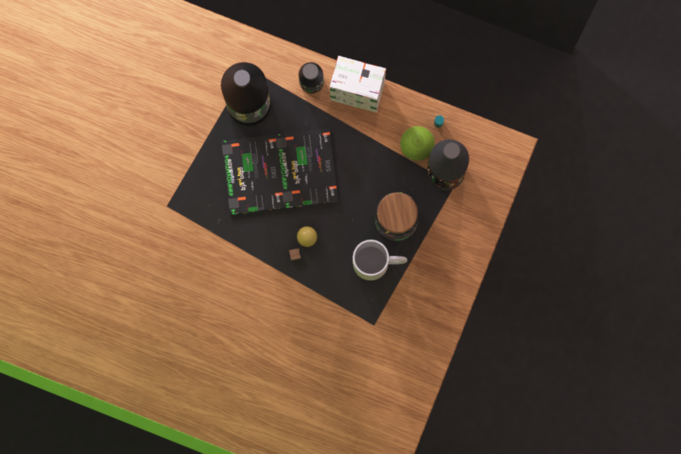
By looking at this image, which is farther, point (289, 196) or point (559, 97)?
point (559, 97)

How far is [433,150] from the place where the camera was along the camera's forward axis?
4707mm

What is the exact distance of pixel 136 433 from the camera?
5.476 m

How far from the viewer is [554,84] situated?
18.226 ft

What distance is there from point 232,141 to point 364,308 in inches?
16.69

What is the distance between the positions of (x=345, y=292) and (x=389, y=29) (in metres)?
0.912

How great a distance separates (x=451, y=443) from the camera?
5469 mm

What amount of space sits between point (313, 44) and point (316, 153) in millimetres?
729

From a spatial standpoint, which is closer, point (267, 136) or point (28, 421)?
point (267, 136)

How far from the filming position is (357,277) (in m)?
4.876

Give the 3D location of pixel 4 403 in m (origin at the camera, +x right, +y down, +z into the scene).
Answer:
(-0.749, 0.393, 5.485)

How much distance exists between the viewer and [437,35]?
556.9cm

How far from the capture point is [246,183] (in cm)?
488.6

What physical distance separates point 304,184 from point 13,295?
0.618 metres

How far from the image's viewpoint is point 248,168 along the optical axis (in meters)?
4.889

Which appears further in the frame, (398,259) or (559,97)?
(559,97)

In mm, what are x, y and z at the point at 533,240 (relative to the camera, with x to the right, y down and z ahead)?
(432, 29, 5517)

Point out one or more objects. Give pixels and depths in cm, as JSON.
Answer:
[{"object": "bottle", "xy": [246, 93], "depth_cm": 464.5}]
